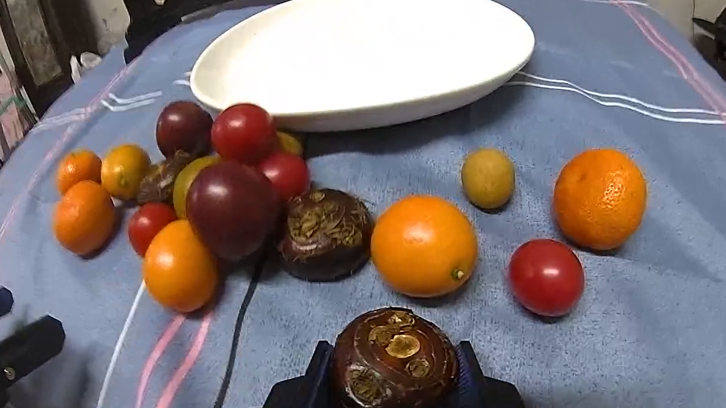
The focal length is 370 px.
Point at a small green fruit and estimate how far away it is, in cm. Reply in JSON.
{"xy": [488, 178], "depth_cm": 15.2}
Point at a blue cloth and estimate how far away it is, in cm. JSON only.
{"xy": [660, 329], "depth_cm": 12.1}
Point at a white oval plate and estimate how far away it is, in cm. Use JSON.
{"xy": [363, 33], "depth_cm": 27.9}
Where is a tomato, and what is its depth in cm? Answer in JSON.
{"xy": [547, 276], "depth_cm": 11.8}
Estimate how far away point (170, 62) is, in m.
0.324
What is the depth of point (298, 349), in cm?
13.2
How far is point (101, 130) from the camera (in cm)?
25.6
